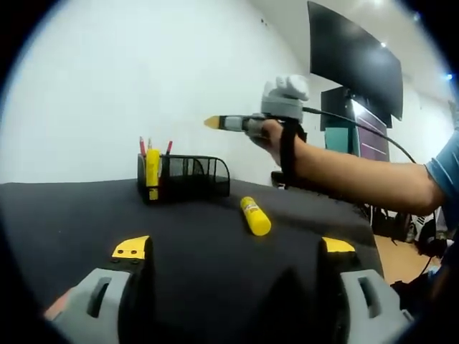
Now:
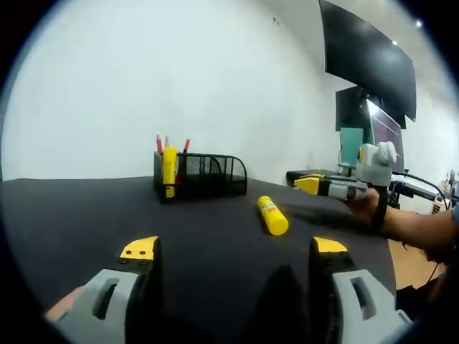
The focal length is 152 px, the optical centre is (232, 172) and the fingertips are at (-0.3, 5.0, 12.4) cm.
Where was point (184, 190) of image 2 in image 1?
[168, 192]
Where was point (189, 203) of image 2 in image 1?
[173, 205]
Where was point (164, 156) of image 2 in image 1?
[147, 158]
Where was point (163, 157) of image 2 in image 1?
[146, 159]
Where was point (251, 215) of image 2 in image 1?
[234, 216]
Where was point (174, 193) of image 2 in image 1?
[158, 196]
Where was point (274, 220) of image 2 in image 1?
[257, 220]
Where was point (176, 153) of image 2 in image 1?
[158, 155]
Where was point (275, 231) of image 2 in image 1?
[257, 232]
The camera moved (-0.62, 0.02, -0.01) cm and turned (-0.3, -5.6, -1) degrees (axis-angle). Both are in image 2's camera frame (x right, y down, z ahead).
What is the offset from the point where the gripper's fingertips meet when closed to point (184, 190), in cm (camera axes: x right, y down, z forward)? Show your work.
Same point in image 1: (168, 192)
Lens distortion: small
Without the rotation = (168, 192) rotated by (0.3, 5.6, 1) degrees = (185, 190)
Parallax in x = 185 - 184 = 1 px, too small to triangulate
Depth by eye: about 34.7 cm
Right of the camera: about -11.4 cm
Down from the camera: about 4.2 cm
Offset = (right, down, depth) - fingertips = (-11.4, 4.2, 34.7) - (-0.3, 5.0, 12.4) = (-11.1, -0.8, 22.3) cm
Would closing now pinch that exact spot? no
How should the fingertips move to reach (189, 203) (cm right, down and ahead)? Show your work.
Same point in image 1: (173, 205)
Lens distortion: small
Without the rotation = (173, 205) rotated by (0.3, 5.6, 1) degrees = (189, 202)
Parallax in y = 202 - 203 = -1 px, too small to triangulate
Depth by eye: about 29.9 cm
Right of the camera: about -8.8 cm
Down from the camera: about 6.4 cm
Offset = (right, down, depth) - fingertips = (-8.8, 6.4, 29.9) - (-0.3, 5.0, 12.4) = (-8.5, 1.4, 17.5) cm
Would closing now pinch that exact spot? no
